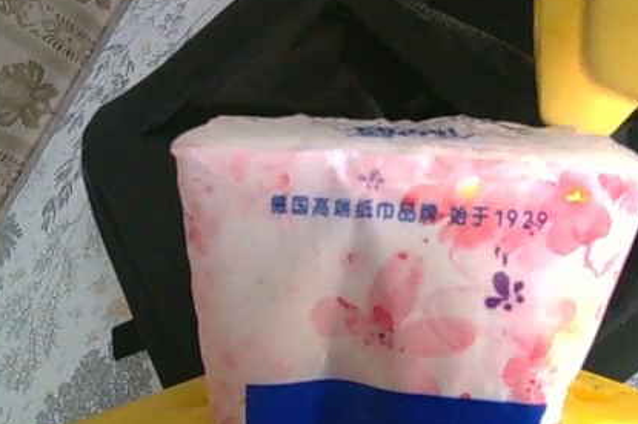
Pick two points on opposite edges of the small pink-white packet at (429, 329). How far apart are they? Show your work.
True size ~ 4.4 cm
Endpoints: (200, 329), (595, 329)
Apparent size = 595 - 200 = 395 px
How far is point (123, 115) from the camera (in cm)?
36.1
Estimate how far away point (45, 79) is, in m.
0.582
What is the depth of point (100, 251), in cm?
48.0
